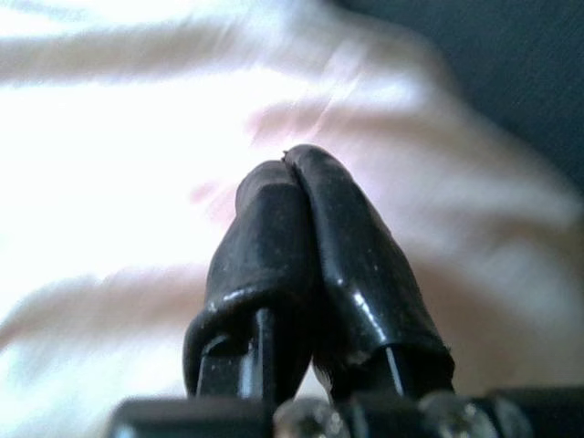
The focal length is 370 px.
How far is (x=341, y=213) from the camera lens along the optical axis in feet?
0.205

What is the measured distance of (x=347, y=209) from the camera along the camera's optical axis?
6.3 centimetres

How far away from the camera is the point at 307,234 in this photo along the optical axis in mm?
61

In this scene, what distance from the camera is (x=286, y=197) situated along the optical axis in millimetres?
65

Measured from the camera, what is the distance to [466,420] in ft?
0.176

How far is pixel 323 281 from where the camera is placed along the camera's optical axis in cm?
5.8

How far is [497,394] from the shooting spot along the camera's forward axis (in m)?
0.055

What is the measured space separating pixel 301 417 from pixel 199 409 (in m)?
0.015

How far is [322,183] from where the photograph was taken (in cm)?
6.9

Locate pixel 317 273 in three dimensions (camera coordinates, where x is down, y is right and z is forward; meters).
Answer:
(0.009, 0.004, 0.058)

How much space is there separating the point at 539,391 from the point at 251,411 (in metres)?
0.043

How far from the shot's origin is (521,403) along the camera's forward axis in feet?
0.176

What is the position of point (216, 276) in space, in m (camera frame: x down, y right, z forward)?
(0.010, -0.013, 0.062)

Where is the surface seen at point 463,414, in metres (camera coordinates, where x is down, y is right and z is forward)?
(0.029, 0.026, 0.054)
